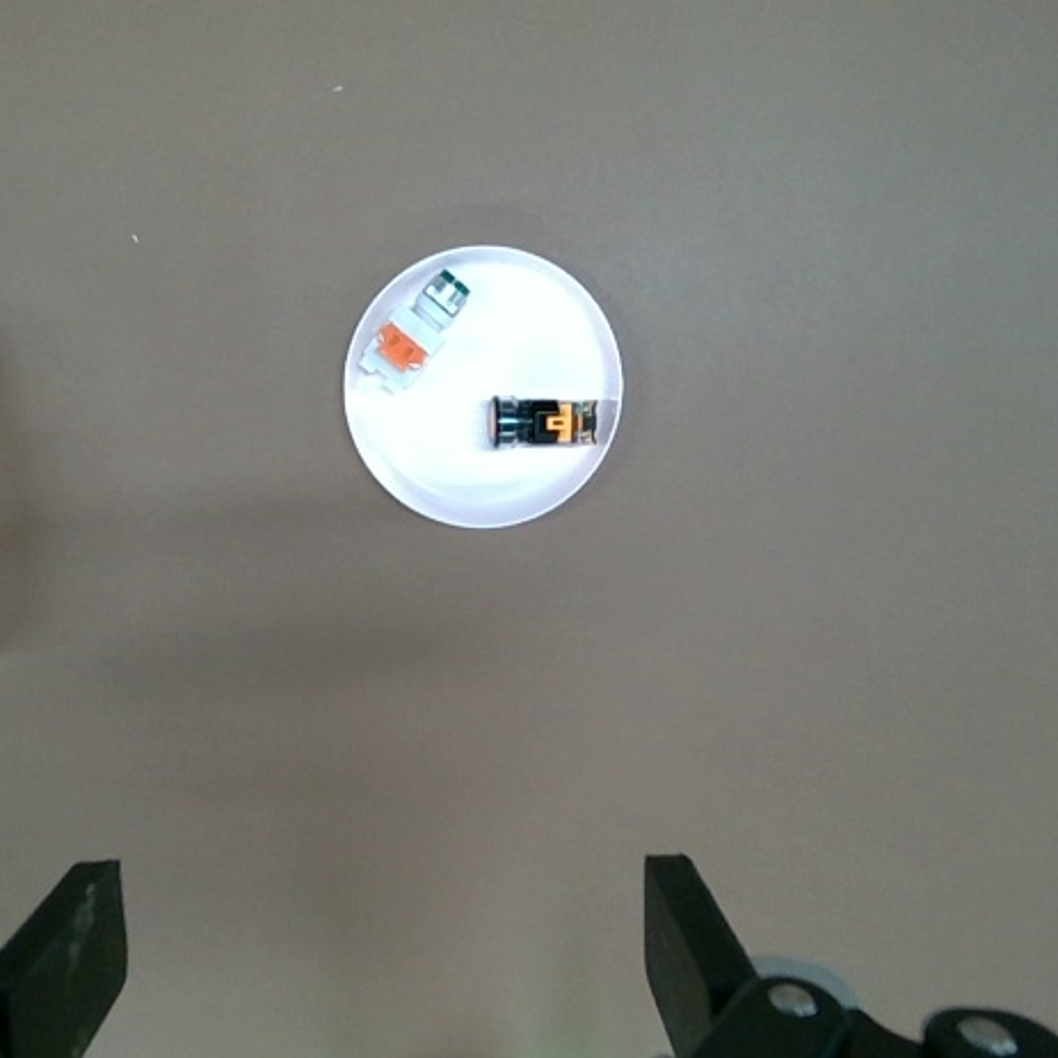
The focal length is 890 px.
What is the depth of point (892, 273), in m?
0.572
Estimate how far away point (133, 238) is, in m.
0.599
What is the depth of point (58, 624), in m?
0.656
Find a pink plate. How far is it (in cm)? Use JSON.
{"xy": [483, 492], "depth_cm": 61.5}
